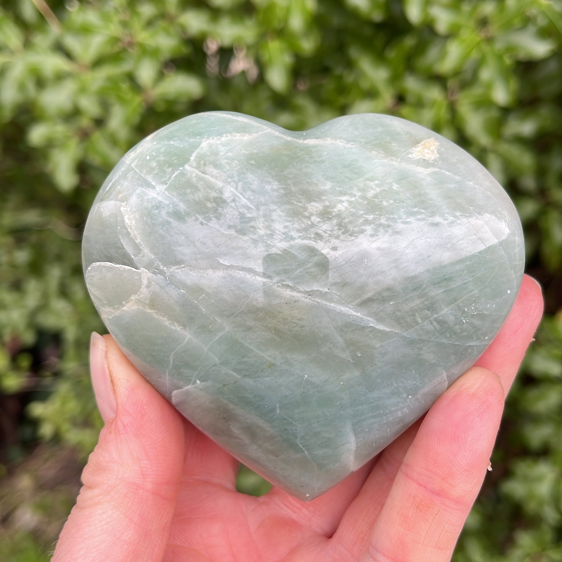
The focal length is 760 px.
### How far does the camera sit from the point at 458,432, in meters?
0.158 m

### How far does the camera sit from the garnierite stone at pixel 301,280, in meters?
0.156 m

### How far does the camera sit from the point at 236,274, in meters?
0.156 m

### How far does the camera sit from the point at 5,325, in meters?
0.228 m

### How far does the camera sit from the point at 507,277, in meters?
0.160 m

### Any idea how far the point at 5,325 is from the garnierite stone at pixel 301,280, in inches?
4.5 in

